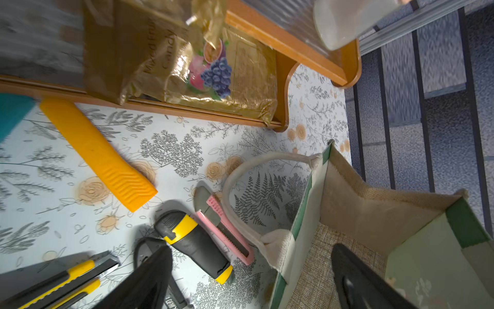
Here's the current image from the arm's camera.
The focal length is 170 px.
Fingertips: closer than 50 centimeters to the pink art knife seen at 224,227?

yes

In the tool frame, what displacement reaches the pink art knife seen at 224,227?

4.0 centimeters to the left, 13.7 centimeters down, 13.7 centimeters forward

